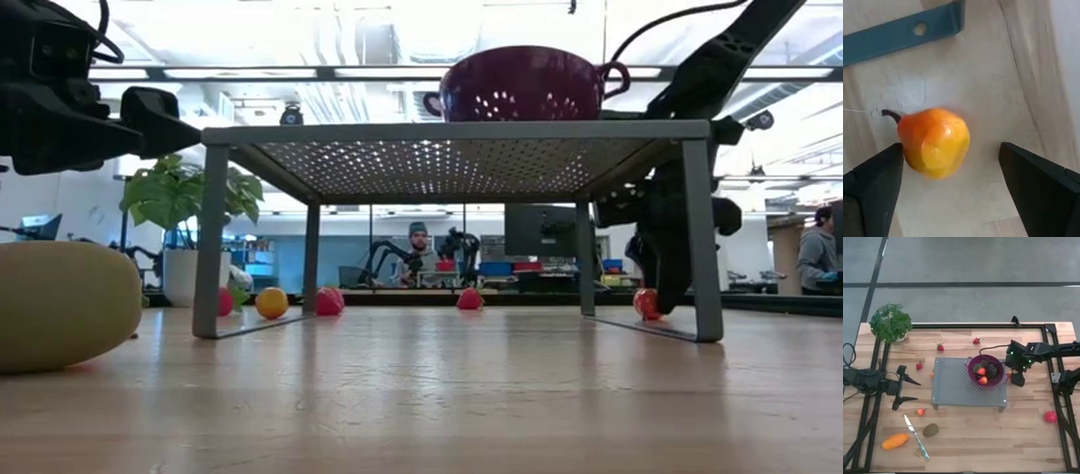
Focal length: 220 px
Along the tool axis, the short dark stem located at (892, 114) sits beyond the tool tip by 1.1 cm.
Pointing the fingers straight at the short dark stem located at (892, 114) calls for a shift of 3.4 cm to the left and 1.8 cm up.
